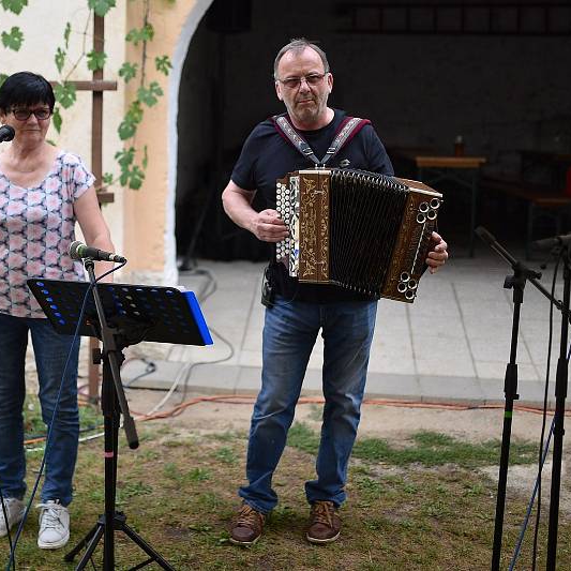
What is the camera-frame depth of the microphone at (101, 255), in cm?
298.0
